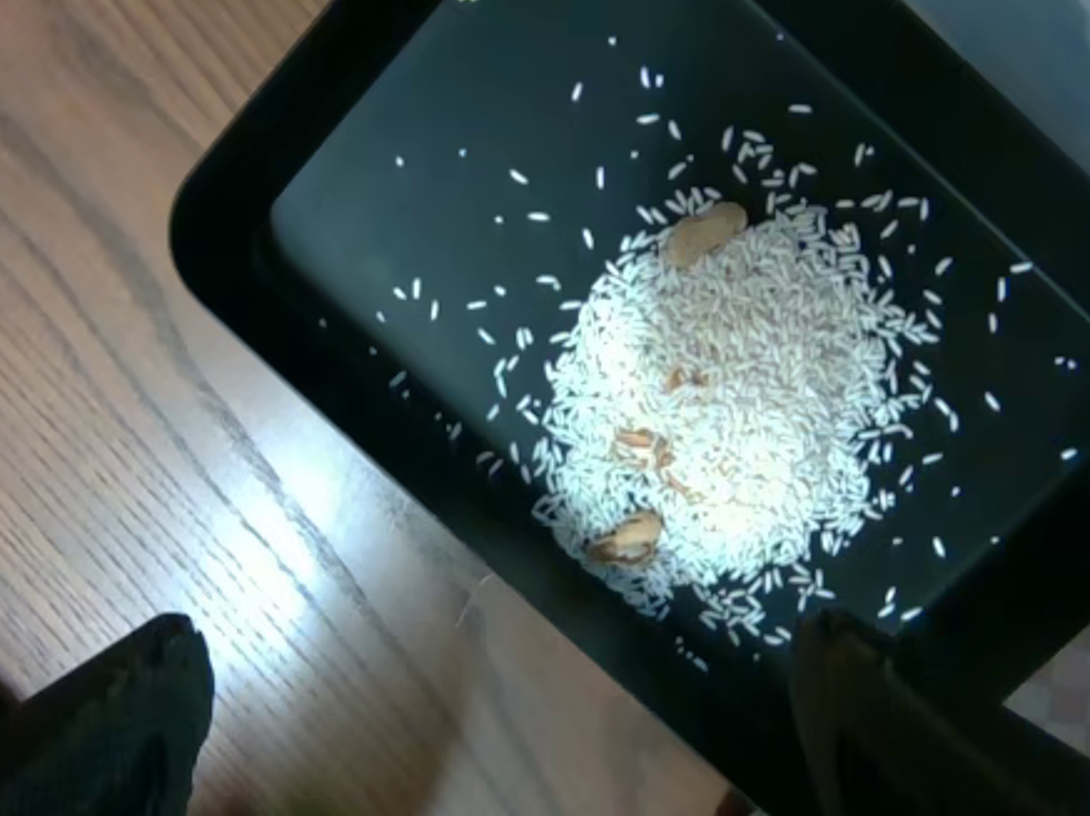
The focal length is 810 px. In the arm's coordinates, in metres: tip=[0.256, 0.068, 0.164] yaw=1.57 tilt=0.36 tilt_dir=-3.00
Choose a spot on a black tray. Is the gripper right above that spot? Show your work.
Black tray: at (427, 78)
Where the gripper would land: (519, 420)
Gap right in the picture ≈ -0.030 m
Gap up in the picture ≈ 0.110 m
Picture right, in the arm's axes = (cos(yaw), sin(yaw)) = (cos(1.57), sin(1.57)) = (0.001, 1.000)
Picture up, in the arm's axes = (-sin(yaw), cos(yaw)) = (-1.000, 0.001)
Move = gap right · picture right + gap up · picture up = -0.030 · (0.001, 1.000) + 0.110 · (-1.000, 0.001) = (-0.110, -0.030) m
Target = tip + move = (0.256, 0.068) + (-0.110, -0.030) = (0.146, 0.038) m
Length of the move = √((-0.110)² + (-0.030)²) = 0.114 m
Lined up (within 0.02 m)? 0.114 ≥ 0.02, so no
